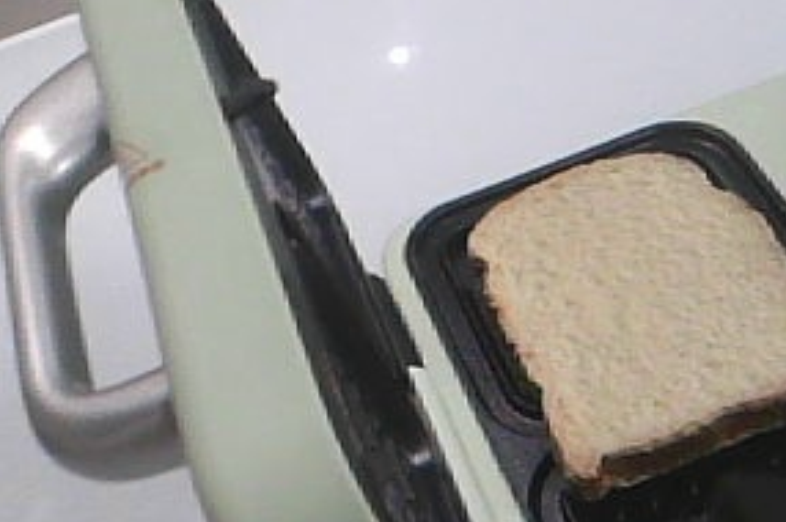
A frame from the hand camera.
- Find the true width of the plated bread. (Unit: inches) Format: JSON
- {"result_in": 3.8}
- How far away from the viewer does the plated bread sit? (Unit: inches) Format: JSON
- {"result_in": 18.1}
